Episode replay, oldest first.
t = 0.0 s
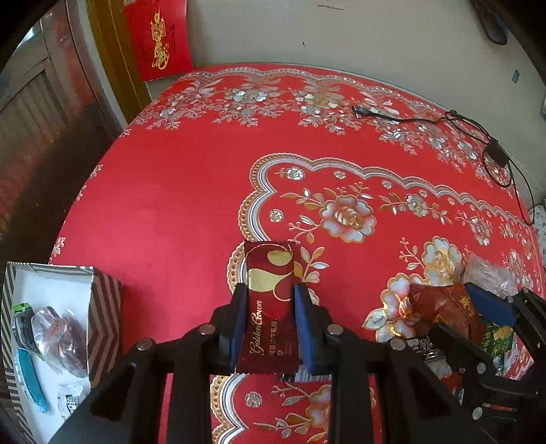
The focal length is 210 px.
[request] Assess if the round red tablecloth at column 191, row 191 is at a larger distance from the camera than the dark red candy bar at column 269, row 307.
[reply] Yes
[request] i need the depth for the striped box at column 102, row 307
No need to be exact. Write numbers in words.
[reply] Ten centimetres
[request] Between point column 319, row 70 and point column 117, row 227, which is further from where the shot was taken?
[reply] Point column 319, row 70
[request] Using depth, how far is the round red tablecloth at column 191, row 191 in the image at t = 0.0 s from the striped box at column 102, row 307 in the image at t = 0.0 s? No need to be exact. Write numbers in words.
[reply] Twelve centimetres
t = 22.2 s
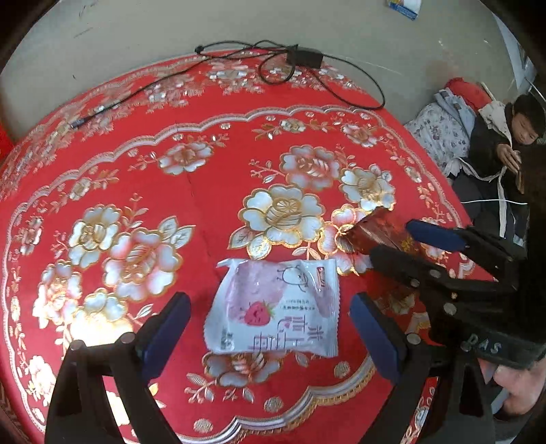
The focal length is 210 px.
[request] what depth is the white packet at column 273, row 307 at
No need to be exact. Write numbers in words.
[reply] Twelve centimetres
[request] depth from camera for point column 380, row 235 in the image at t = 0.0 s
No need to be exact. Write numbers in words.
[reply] Sixteen centimetres
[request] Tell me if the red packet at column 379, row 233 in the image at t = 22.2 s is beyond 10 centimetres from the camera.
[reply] Yes
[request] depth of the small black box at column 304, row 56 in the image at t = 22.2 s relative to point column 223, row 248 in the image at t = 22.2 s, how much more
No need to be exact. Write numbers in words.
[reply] Fifteen centimetres
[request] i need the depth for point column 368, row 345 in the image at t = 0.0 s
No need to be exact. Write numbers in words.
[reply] Seven centimetres
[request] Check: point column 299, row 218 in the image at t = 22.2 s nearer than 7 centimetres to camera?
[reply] No
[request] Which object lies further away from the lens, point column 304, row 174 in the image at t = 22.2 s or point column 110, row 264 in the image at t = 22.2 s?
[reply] Point column 304, row 174 in the image at t = 22.2 s
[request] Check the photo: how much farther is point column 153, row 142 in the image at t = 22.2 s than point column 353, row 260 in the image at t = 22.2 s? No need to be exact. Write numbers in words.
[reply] Three centimetres
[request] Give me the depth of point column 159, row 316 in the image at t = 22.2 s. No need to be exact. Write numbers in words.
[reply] Eight centimetres
